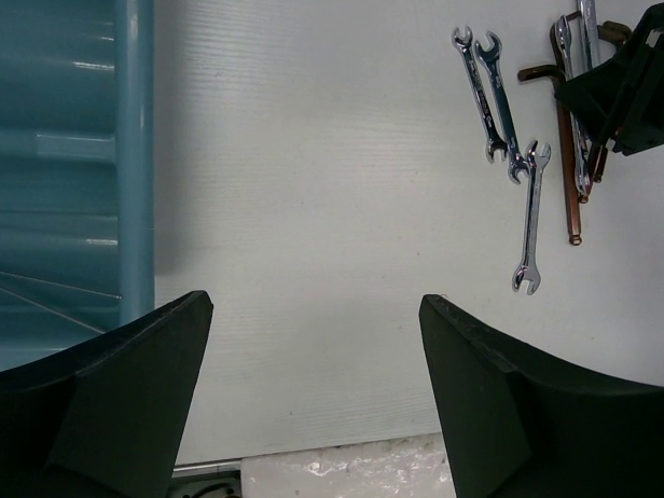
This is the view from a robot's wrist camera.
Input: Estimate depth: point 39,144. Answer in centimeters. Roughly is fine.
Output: Around 26cm.
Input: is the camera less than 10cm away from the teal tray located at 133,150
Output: No.
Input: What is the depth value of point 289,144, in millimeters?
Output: Around 348mm.
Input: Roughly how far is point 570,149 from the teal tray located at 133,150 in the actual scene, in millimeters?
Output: Around 377mm.
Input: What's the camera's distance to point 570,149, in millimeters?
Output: Around 398mm.
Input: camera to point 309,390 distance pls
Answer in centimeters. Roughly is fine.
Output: Around 40cm.
